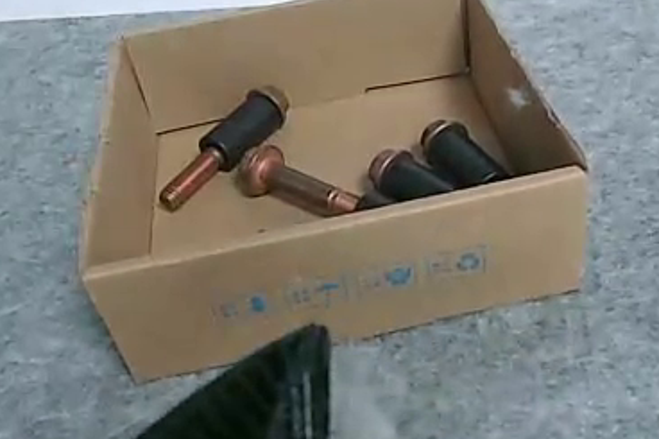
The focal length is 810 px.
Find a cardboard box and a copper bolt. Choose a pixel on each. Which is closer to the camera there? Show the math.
Cardboard box: pixel (206, 282), depth ~ 23.7 cm
Copper bolt: pixel (265, 174), depth ~ 31.9 cm
Depths: 23.7 < 31.9
Closer: cardboard box
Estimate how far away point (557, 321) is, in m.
0.261
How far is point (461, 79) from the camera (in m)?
0.375
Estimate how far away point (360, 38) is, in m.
0.358
